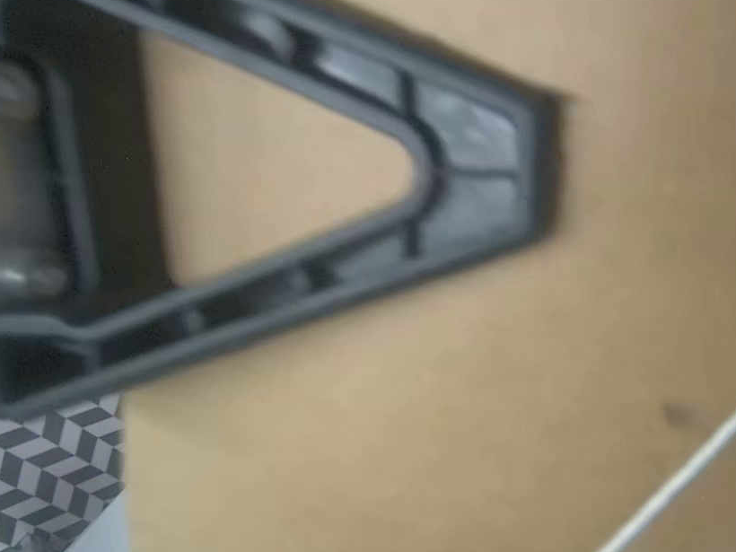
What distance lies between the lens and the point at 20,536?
0.594 meters

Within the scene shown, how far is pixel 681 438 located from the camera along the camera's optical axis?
0.072 metres

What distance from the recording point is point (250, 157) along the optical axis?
0.263 feet

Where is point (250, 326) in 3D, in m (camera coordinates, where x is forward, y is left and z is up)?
(0.079, 0.014, -0.006)

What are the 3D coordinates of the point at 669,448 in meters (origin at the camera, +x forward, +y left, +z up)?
(0.073, -0.039, -0.021)

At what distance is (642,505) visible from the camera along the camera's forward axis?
7.7 centimetres

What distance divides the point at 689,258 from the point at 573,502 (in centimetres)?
3.6

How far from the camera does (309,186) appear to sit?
0.255 feet

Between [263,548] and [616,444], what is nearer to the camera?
[616,444]

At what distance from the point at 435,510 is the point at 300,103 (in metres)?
0.057

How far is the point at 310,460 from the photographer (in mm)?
94

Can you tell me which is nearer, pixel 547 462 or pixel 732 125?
pixel 732 125

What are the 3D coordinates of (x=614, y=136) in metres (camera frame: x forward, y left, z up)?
(0.064, -0.027, 0.014)

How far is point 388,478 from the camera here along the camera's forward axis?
0.296 ft

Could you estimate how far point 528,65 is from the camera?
6.5cm

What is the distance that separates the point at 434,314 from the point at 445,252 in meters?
0.012

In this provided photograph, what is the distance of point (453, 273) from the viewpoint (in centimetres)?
7.3

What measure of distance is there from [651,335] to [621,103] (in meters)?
0.025

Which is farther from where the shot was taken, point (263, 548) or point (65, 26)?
point (263, 548)

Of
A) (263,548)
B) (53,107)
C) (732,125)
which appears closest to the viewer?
(732,125)

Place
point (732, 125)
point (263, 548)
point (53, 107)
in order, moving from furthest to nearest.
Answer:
1. point (263, 548)
2. point (53, 107)
3. point (732, 125)

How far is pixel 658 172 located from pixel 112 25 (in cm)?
6.7

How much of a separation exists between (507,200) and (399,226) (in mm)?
13
